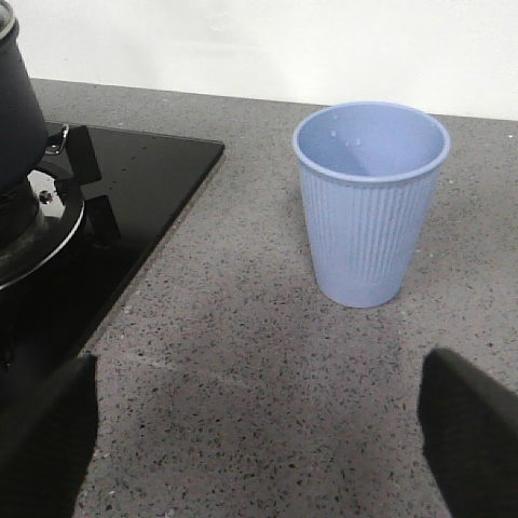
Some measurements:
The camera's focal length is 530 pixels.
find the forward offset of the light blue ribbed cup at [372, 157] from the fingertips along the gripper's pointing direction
22.0 cm
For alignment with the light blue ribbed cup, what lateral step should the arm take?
right: 6.9 cm
